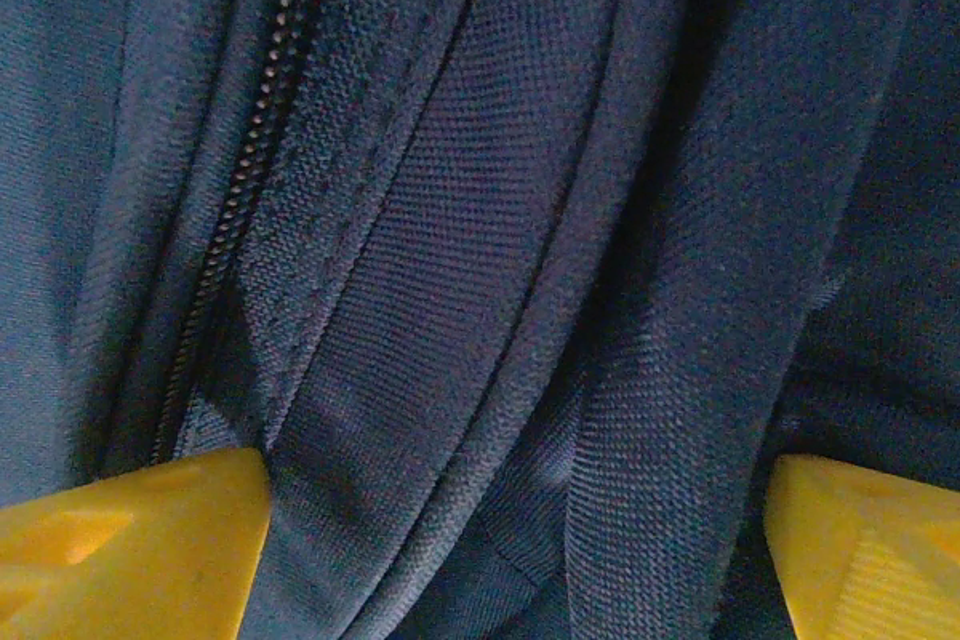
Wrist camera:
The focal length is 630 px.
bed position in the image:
No bed in view.
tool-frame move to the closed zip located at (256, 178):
Left 3.5 centimetres, up 4.5 centimetres, forward 0.9 centimetres.
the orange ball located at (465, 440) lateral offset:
Not in frame.
